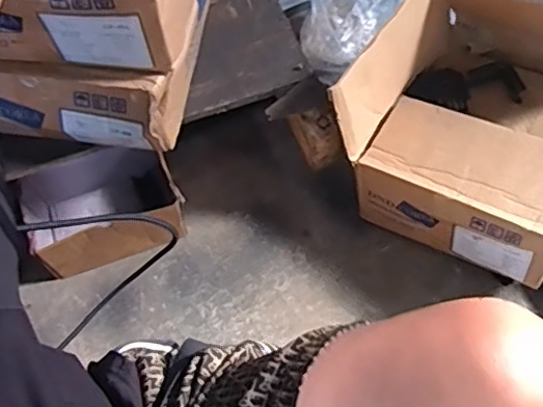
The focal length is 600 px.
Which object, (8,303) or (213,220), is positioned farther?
(213,220)

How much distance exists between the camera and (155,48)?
64.0cm

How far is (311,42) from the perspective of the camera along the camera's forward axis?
38.23 inches

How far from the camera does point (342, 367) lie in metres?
0.446

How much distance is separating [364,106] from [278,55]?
14.2cm

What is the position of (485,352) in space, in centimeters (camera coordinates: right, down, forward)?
(14.1, 9.8, 39.6)

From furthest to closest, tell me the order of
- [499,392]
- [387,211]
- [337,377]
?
1. [387,211]
2. [337,377]
3. [499,392]

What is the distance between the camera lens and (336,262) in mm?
896

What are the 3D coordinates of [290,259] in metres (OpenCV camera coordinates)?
(0.028, 0.082, 0.888)

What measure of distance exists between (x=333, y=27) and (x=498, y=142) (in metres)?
0.345

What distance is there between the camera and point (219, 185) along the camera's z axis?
3.072 feet

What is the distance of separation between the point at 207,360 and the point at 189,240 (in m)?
0.383

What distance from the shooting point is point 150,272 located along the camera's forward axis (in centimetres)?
87.5

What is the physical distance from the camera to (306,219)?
91.3cm

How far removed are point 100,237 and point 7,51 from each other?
28.7 cm

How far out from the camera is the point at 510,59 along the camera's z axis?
0.918m

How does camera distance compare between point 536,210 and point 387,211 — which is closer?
point 536,210

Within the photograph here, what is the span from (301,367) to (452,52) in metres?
0.666

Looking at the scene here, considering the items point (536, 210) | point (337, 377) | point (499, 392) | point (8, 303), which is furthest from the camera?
point (536, 210)

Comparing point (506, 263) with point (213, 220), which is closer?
point (506, 263)

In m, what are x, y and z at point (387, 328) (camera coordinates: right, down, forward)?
(0.088, 0.095, 0.455)

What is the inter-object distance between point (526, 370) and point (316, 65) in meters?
0.672

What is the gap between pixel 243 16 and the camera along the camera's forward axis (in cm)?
87.3
